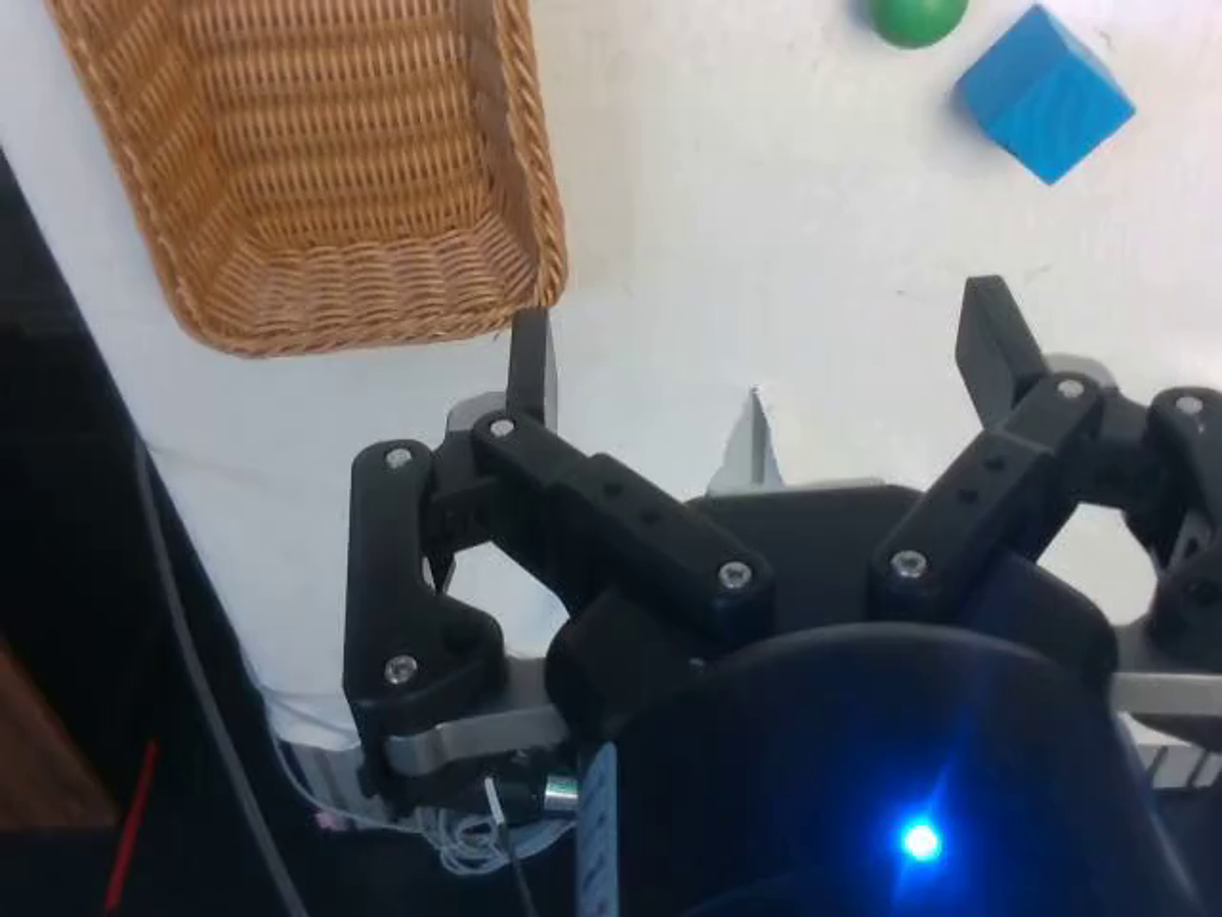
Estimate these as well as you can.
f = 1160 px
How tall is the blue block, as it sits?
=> 5.1 centimetres.
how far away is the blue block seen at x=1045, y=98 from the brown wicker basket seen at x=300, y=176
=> 34.8 centimetres.
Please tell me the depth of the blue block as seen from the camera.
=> 51.6 centimetres.
